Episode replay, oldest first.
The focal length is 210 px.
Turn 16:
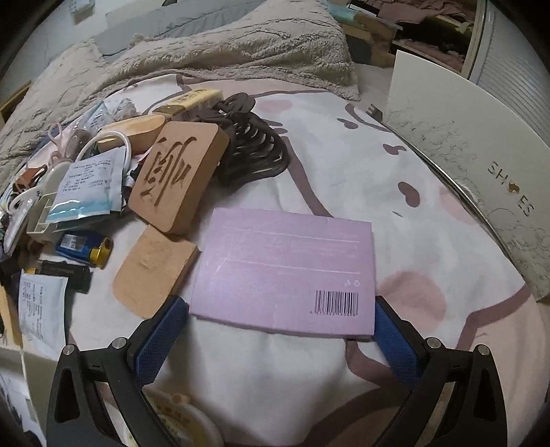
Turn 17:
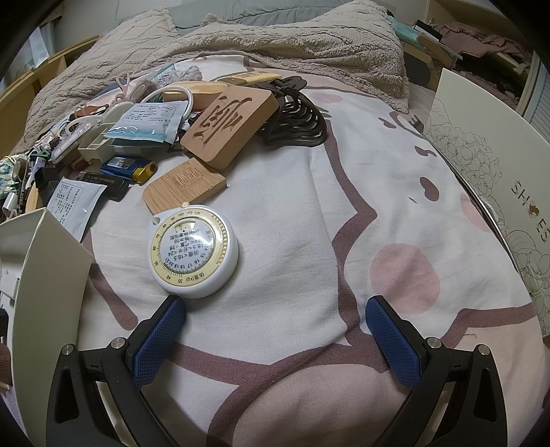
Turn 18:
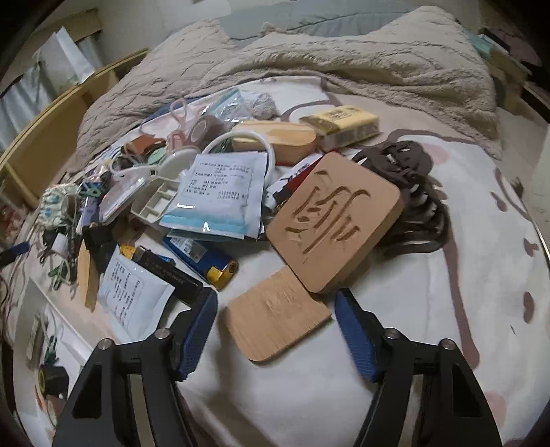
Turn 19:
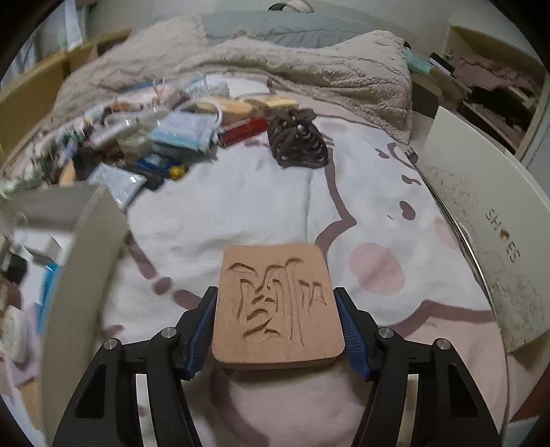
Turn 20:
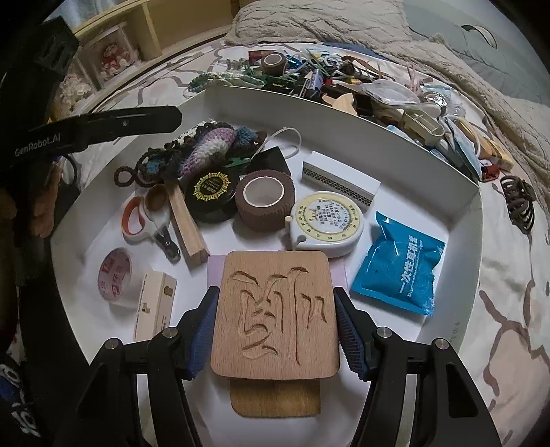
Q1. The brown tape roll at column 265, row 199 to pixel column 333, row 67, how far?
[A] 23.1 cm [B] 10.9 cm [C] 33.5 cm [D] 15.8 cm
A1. C

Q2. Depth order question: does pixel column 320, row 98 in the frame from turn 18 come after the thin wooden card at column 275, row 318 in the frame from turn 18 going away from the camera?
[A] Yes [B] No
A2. A

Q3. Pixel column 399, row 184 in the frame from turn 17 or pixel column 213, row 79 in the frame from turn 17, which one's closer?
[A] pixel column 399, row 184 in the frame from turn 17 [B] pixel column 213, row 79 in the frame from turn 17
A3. A

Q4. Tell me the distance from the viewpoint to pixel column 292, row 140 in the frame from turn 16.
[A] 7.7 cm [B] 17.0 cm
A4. B

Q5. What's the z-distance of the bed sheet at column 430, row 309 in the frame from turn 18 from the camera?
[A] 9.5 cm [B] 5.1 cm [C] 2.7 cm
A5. A

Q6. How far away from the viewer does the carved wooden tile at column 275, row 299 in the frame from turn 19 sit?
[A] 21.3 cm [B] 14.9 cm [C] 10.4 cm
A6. C

